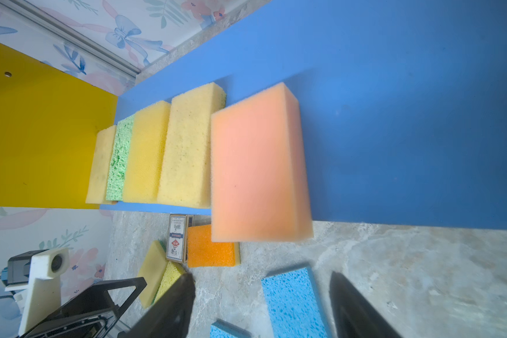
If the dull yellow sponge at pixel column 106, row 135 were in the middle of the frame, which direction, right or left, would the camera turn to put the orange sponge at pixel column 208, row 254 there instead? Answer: right
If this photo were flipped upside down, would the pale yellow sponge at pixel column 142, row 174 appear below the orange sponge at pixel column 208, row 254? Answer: yes
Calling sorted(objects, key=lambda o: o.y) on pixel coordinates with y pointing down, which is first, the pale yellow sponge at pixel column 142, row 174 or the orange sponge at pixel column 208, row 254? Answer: the pale yellow sponge
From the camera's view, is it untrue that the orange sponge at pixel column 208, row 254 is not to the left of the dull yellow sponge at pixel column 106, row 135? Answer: no
